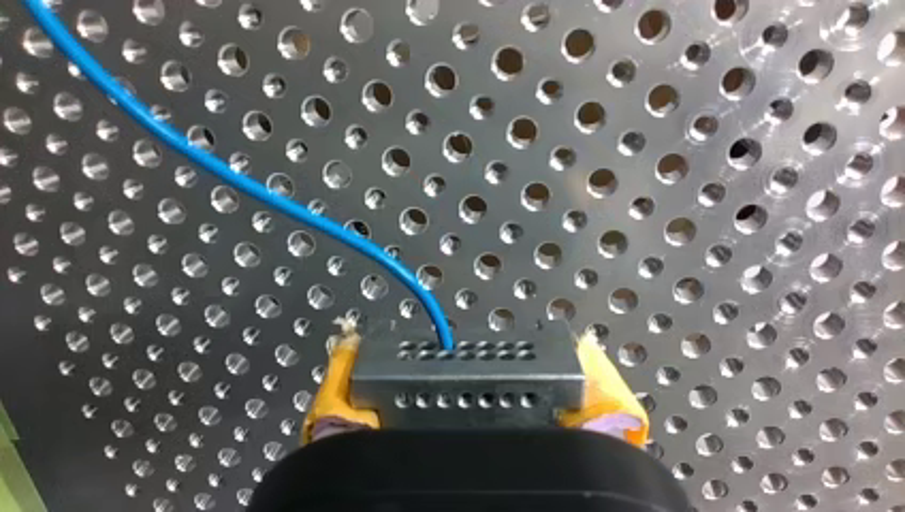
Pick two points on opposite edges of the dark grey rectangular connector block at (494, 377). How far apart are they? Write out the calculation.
Real size ≈ 3.9 cm
Edge pixels: (352, 383), (580, 374)
Apparent size = √((580 - 352)² + (383 - 374)²) = 228 px
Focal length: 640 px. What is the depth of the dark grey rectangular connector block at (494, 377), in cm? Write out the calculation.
Depth = focal length · real size / apparent size = 640 · 3.9 / 228 = 10.9 cm
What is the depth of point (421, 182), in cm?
20.2
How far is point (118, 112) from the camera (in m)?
0.21
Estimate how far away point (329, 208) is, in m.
0.21
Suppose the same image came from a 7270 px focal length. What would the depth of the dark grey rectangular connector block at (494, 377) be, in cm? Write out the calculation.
Depth = focal length · real size / apparent size = 7270 · 3.9 / 228 = 124.4 cm
